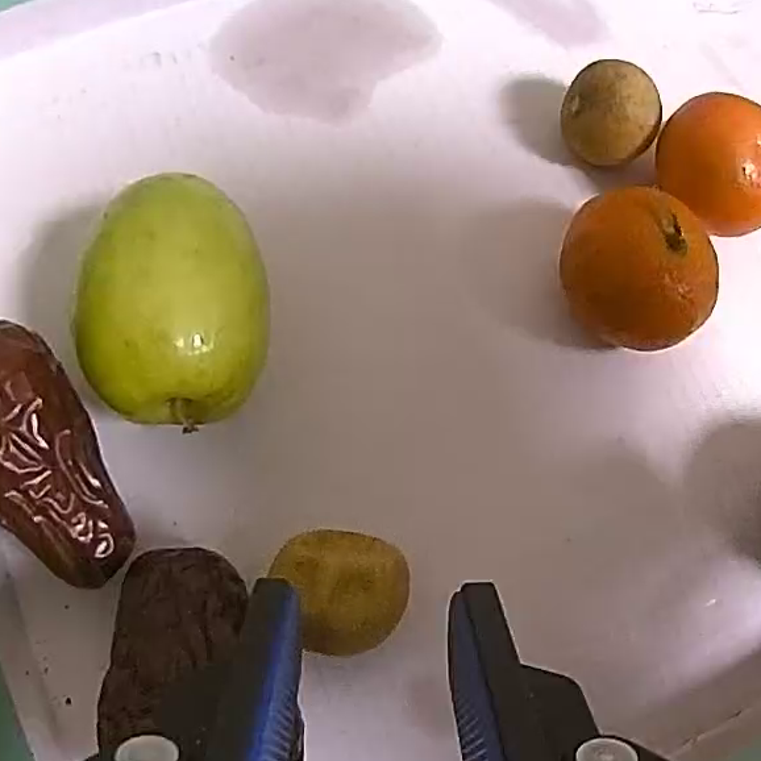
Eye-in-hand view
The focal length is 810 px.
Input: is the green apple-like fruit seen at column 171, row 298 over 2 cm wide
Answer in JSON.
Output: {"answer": true}
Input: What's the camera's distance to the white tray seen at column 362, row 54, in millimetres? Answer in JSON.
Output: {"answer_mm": 197}
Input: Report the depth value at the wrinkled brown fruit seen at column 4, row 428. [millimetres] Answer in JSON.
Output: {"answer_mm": 131}
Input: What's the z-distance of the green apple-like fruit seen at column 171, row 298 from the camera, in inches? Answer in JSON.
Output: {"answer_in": 5}
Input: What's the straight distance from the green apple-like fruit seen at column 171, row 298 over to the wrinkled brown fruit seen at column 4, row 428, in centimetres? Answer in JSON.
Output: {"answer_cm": 4}
